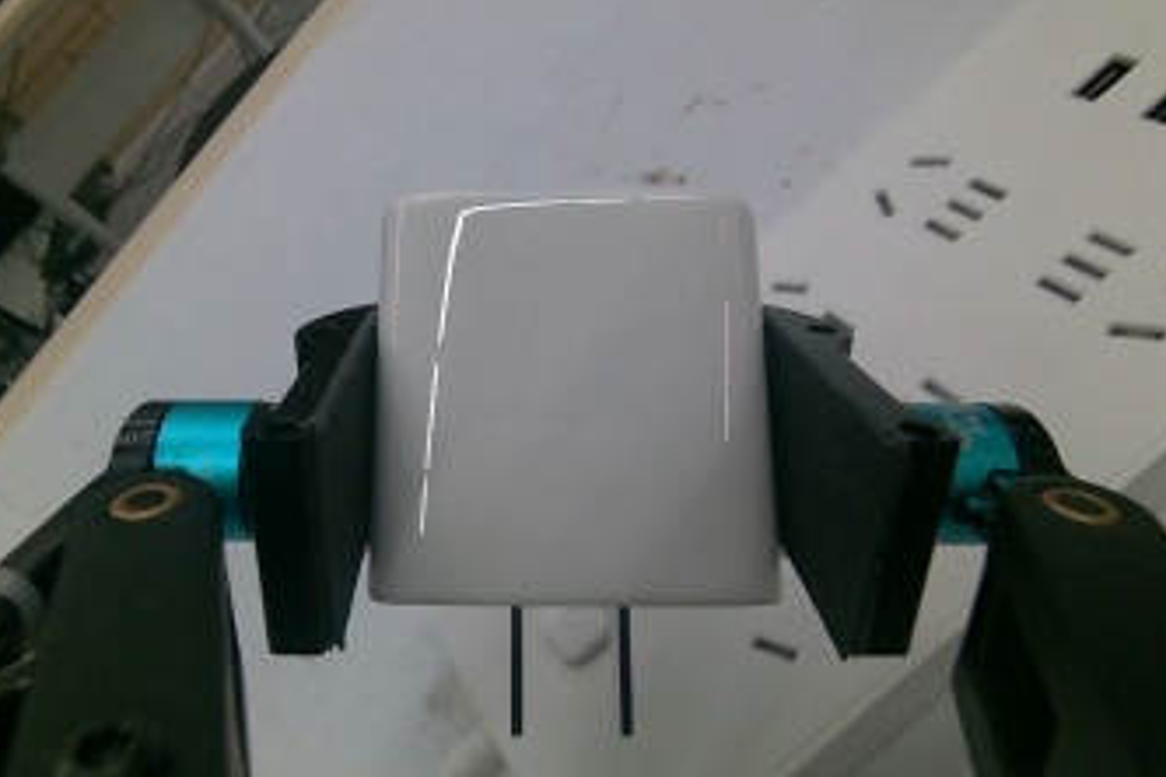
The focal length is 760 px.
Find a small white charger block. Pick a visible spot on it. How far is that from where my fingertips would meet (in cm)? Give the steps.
Where the fingertips would meet: at (562, 407), depth ~ 11.4 cm
Small white charger block: at (572, 463), depth ~ 7.7 cm
Ahead = object depth - fingertip depth = 7.7 - 11.4 = -3.7 cm
Right of the fingertips ~ -0.2 cm
Down from the fingertips ~ 0.3 cm
Total distance = sqrt(ahead**2 + right**2 + down**2) = sqrt((-3.7)**2 + (-0.2)**2 + 0.3**2) = 3.7 cm
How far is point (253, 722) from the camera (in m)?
0.216
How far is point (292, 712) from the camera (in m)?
0.212
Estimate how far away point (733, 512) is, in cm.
7.6
